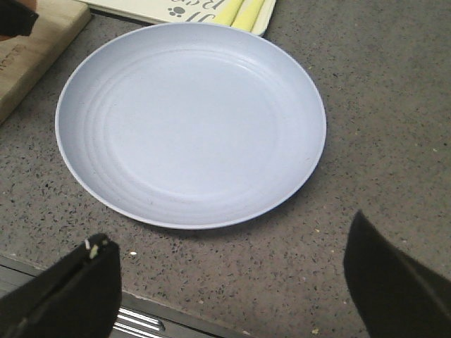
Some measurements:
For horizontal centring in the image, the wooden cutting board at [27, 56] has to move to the right.
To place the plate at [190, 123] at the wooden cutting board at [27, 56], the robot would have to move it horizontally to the left in the image.
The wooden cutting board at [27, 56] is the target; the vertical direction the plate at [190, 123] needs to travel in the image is up.
